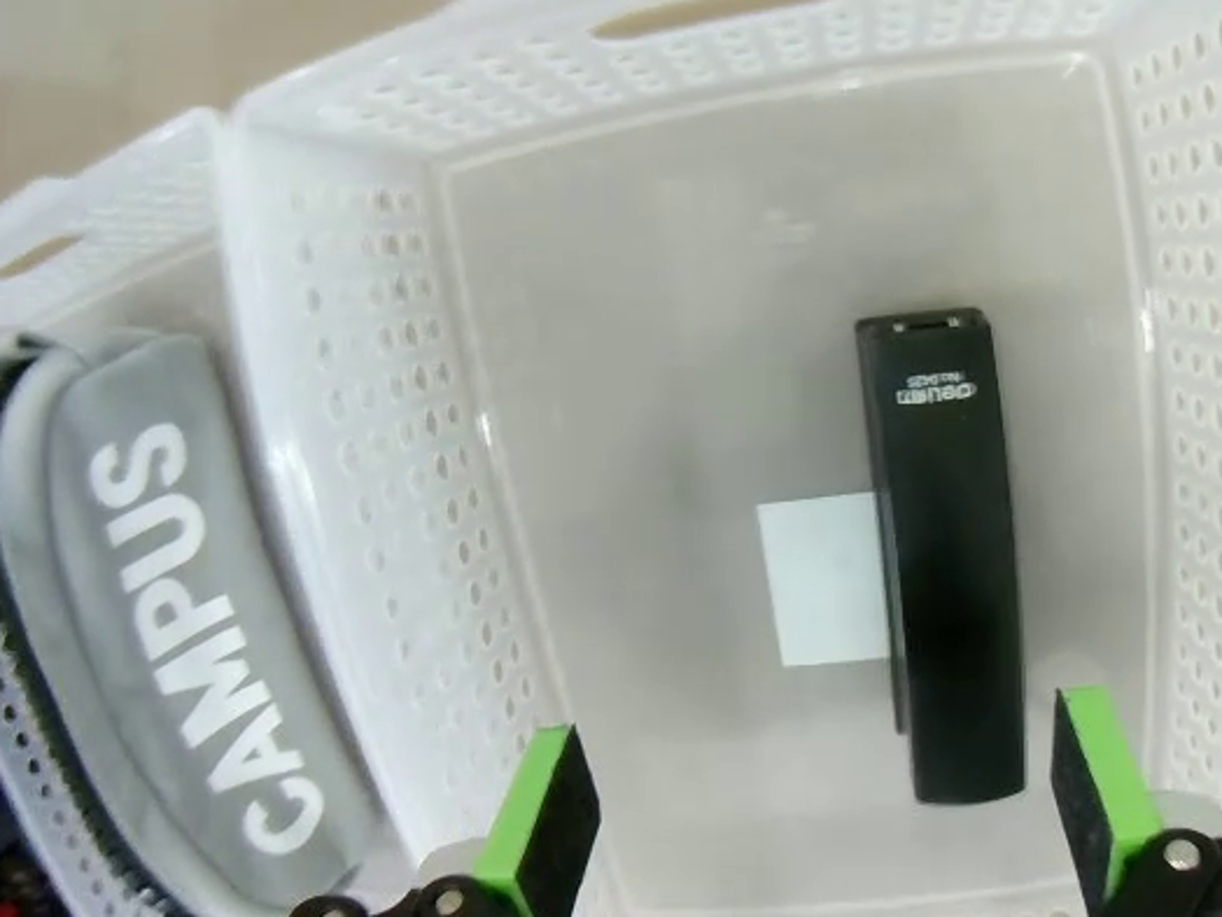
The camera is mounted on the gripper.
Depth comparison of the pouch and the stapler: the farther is the pouch.
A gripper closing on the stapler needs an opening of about 3.0cm.
